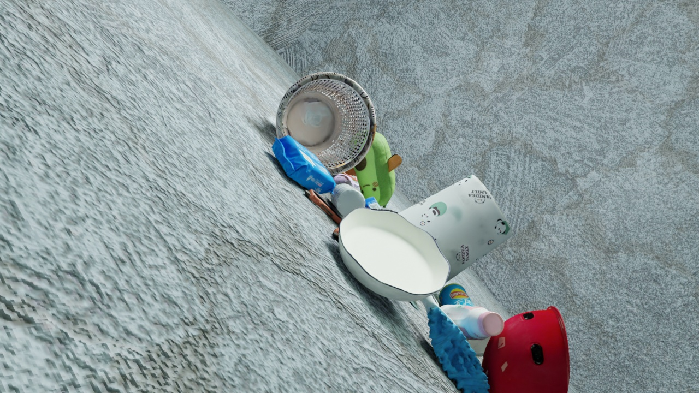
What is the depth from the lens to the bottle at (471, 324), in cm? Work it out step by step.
Edge pixels: (442, 311), (501, 316)
Physical size parallel to the image plane: about 10.9 cm
Apparent size = sqrt((501 - 442)^2 + (316 - 311)^2) = 59 px
Focal length: about 500 px
Distance = focal length * physical size / apparent size = 500 * 10.9 / 59 = 92.4 cm
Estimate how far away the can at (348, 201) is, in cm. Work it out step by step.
Edge pixels: (337, 184), (351, 211)
Physical size parallel to the image plane: about 6.5 cm
Apparent size = sqrt((351 - 337)^2 + (211 - 184)^2) = 30 px
Distance = focal length * physical size / apparent size = 500 * 6.5 / 30 = 108.3 cm
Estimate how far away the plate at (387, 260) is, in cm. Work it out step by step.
Edge pixels: (340, 223), (440, 289)
Physical size parallel to the image plane: about 20.7 cm
Apparent size = sqrt((440 - 340)^2 + (289 - 223)^2) = 120 px
Distance = focal length * physical size / apparent size = 500 * 20.7 / 120 = 86.2 cm
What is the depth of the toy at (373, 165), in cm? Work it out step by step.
Edge pixels: (396, 154), (365, 197)
Physical size parallel to the image plane: about 13.3 cm
Apparent size = sqrt((396 - 365)^2 + (197 - 154)^2) = 53 px
Distance = focal length * physical size / apparent size = 500 * 13.3 / 53 = 125.5 cm
